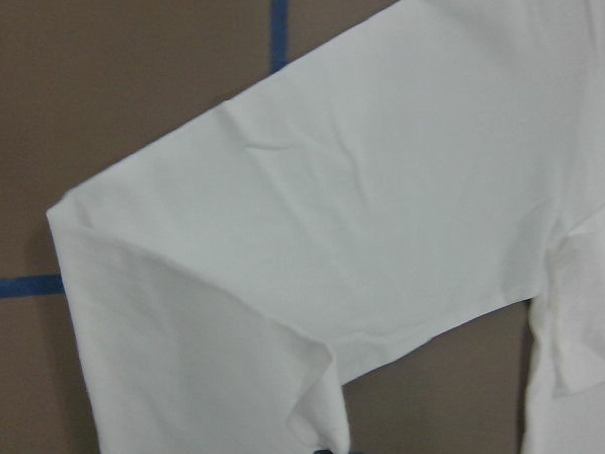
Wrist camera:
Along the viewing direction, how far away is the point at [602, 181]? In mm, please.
337
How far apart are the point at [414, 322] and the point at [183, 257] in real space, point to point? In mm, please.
149
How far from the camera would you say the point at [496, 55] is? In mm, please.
301
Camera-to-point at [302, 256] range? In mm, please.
267
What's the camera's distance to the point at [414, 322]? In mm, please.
298
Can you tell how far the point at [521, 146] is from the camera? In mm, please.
313
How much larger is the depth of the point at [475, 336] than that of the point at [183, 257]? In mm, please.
67
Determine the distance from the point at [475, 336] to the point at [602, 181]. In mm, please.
148
